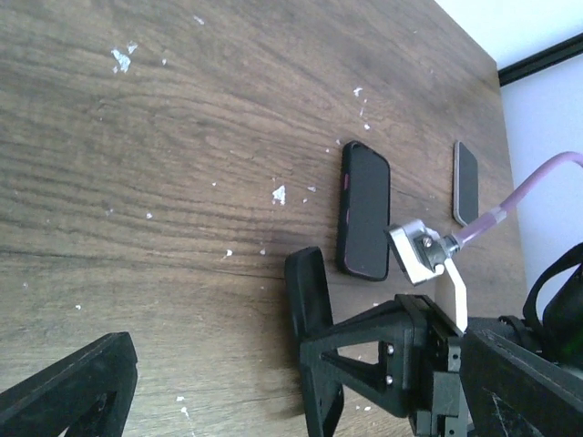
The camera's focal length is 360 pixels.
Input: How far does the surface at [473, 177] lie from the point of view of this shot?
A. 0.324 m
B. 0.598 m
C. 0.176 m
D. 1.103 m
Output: B. 0.598 m
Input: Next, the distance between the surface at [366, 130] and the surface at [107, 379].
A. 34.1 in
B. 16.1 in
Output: B. 16.1 in
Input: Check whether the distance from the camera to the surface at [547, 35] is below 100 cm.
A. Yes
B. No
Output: A. Yes
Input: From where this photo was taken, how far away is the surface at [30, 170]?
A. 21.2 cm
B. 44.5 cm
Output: A. 21.2 cm
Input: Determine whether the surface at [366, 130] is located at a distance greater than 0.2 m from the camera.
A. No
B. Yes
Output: B. Yes
